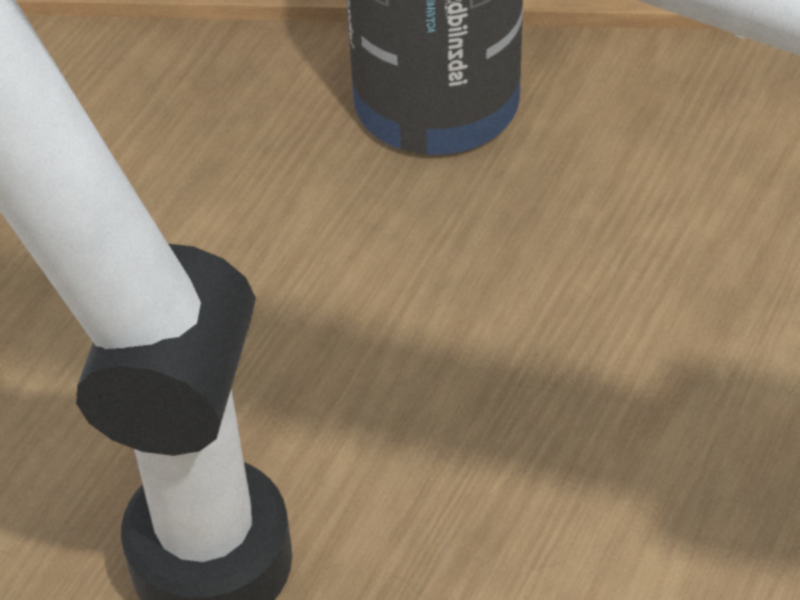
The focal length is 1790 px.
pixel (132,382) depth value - 24.2in.
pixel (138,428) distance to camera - 25.1in.
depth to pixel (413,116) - 34.8in.
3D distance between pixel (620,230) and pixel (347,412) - 6.7in.
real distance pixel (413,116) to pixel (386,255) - 2.8in.
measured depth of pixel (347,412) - 31.8in.
